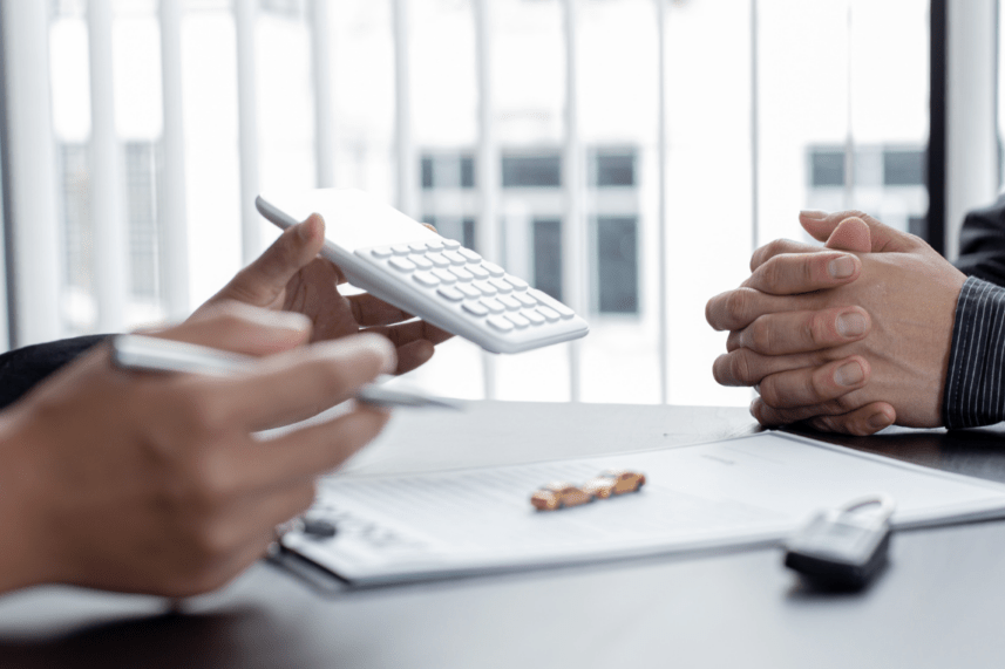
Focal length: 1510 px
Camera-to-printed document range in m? 0.585 m
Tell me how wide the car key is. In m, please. 0.030 m
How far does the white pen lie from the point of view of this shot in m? 0.501 m
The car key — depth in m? 0.539 m
